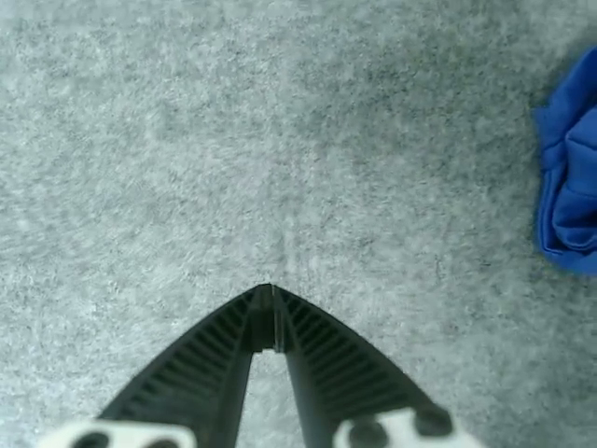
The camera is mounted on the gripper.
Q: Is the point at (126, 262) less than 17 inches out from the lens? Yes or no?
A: Yes
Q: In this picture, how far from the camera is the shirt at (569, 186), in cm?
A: About 19.1 centimetres from the camera.
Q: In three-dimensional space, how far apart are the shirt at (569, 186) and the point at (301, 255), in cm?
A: Around 12.8 centimetres, point to point.
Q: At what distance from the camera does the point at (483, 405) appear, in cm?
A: Estimated at 22.7 centimetres.
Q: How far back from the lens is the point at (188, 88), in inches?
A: Approximately 8.0 inches.
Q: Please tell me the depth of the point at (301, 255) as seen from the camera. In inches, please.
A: I'd estimate 8.5 inches.
